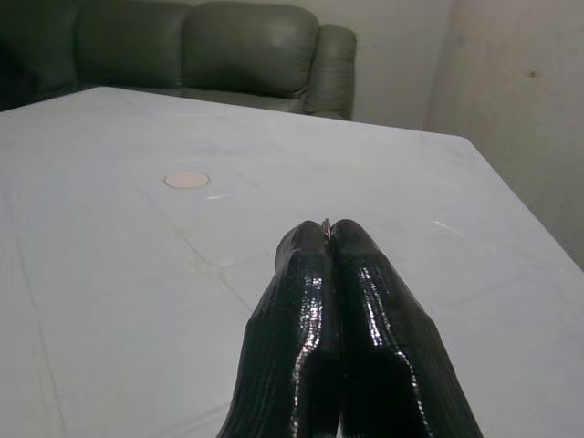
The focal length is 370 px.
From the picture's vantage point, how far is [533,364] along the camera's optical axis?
22.4 cm

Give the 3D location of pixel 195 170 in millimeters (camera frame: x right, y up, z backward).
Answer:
(-115, 54, -448)

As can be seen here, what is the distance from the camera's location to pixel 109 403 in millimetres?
182

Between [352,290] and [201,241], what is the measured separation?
0.853 feet

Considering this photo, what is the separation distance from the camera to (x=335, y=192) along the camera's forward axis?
427mm

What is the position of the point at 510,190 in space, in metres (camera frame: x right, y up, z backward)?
(0.285, 0.032, -0.473)

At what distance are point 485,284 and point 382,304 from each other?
0.881 ft

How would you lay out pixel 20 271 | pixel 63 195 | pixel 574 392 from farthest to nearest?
pixel 63 195, pixel 20 271, pixel 574 392

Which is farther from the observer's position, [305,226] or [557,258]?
[557,258]

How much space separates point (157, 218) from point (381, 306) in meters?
0.310

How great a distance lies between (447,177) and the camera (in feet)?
1.641

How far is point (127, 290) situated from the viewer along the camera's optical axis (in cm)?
25.4

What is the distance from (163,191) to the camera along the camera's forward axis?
39.1 centimetres

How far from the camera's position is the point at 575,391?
0.208 m

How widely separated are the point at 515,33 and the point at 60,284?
39.05 inches

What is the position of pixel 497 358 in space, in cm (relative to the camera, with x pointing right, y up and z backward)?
(12.8, -8.9, -22.6)

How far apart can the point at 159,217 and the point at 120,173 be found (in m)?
0.119

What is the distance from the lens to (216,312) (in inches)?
9.55

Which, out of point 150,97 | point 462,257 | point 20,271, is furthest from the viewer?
point 150,97

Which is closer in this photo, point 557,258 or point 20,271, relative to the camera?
point 20,271

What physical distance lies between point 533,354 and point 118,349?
25.3 centimetres

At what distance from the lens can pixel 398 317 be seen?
6.3 cm
